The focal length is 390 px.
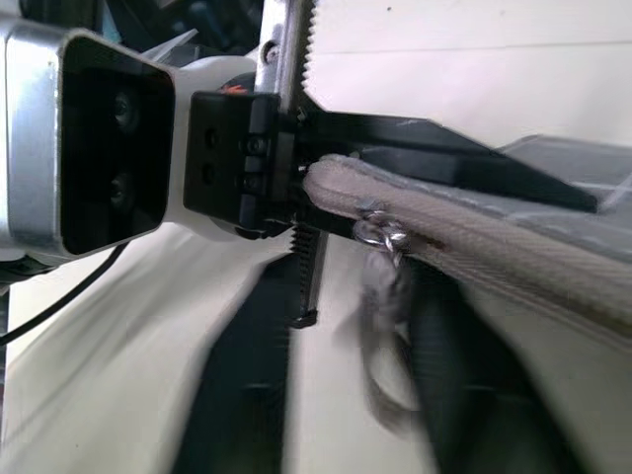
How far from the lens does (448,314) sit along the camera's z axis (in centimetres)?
6.8

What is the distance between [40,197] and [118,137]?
2.2cm

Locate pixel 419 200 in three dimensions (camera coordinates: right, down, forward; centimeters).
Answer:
(2.1, -0.7, 7.7)

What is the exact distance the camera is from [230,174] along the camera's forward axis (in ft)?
0.351

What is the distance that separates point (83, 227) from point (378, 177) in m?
0.062

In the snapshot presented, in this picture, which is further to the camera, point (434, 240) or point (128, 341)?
point (128, 341)

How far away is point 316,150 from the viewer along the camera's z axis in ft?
0.351

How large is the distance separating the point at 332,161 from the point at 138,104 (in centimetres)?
4.7

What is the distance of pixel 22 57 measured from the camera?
0.213 ft

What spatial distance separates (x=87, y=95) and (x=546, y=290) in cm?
8.9

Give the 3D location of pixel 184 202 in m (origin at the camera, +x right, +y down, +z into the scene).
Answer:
(-0.038, -0.010, 0.118)

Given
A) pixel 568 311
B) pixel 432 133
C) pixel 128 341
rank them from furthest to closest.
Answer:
1. pixel 128 341
2. pixel 432 133
3. pixel 568 311

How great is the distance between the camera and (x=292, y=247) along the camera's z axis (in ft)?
0.407

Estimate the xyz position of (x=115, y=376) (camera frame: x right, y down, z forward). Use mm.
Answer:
(-120, 86, 236)

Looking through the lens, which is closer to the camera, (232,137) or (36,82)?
(36,82)

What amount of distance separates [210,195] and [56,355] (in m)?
0.251

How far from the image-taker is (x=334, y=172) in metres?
0.091

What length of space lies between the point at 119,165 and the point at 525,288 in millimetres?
85

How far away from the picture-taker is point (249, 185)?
0.105m

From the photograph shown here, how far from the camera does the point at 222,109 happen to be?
0.105 meters

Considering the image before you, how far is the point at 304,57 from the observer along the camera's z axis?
107 mm

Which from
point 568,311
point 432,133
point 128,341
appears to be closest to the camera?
point 568,311

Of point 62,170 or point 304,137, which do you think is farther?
point 304,137
